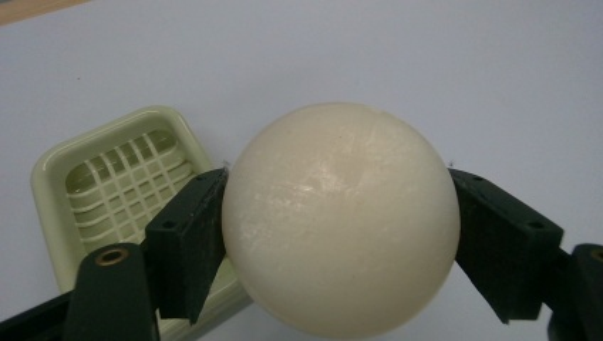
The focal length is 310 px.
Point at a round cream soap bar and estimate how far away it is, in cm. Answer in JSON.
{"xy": [340, 209], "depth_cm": 7.2}
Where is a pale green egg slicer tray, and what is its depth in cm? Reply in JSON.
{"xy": [107, 178], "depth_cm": 18.0}
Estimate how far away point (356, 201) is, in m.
0.072
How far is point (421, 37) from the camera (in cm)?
27.0
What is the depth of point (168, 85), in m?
0.234
